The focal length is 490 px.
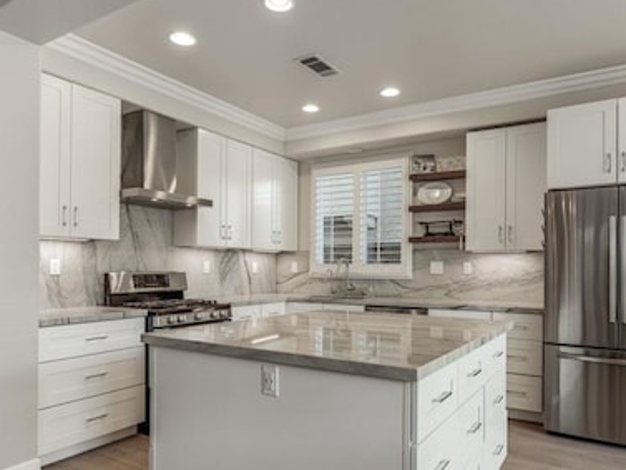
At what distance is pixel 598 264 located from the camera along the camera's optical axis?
3309mm

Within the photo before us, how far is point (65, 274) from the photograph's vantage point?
361cm

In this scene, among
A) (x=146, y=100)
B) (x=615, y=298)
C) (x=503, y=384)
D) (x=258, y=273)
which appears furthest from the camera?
(x=258, y=273)

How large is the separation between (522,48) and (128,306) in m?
3.31

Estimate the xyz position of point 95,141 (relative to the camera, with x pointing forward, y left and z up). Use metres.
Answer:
(3.53, 1.51, 0.64)

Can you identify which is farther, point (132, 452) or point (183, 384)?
point (132, 452)

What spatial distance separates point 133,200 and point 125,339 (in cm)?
110

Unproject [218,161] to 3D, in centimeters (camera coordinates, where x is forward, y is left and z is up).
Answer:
(453, 85, 65)

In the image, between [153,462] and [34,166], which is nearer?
[153,462]

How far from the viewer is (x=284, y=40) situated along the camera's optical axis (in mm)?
3252

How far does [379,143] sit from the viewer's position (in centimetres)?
486

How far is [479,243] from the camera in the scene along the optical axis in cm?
427

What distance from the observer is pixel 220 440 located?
6.21ft

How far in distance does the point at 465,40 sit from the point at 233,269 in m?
3.09

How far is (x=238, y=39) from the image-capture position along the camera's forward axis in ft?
10.5

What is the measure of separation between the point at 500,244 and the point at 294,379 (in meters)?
2.99

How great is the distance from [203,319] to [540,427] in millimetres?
2659

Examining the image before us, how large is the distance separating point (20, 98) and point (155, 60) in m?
1.10

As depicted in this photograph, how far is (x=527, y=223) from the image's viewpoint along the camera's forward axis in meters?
4.07

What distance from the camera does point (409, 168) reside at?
4.80 meters

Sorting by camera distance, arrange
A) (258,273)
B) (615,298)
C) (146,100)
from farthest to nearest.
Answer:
(258,273) > (146,100) > (615,298)

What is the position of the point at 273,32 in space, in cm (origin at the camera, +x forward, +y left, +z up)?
(313, 24, 124)

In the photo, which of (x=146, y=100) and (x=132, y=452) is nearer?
(x=132, y=452)
